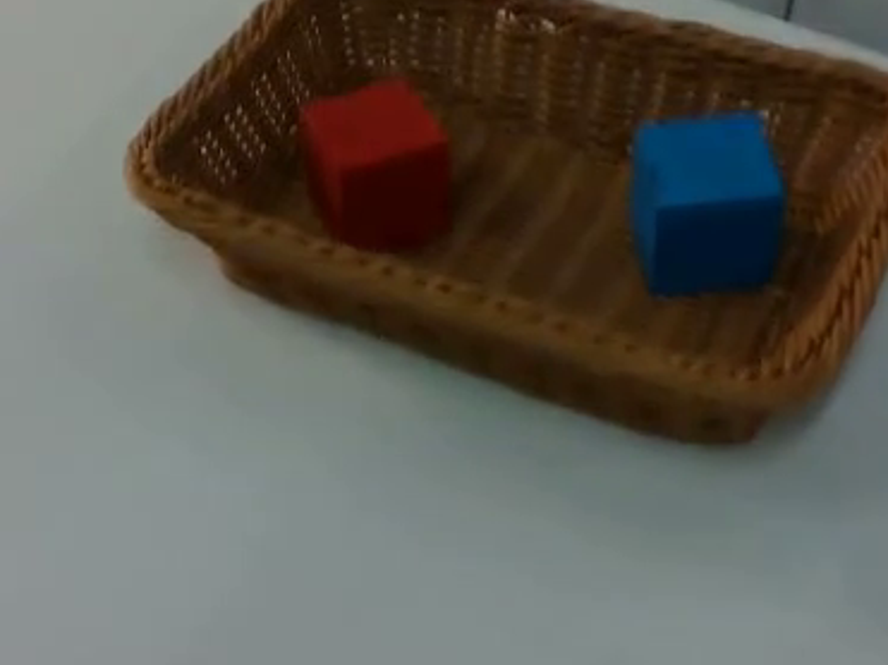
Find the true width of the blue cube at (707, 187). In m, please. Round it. 0.06 meters
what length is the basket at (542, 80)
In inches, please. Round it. 11 inches
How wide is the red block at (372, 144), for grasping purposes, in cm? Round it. 6 centimeters
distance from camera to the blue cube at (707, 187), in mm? 555 millimeters
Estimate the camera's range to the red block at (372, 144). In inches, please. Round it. 23 inches
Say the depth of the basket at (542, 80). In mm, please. 655 millimeters
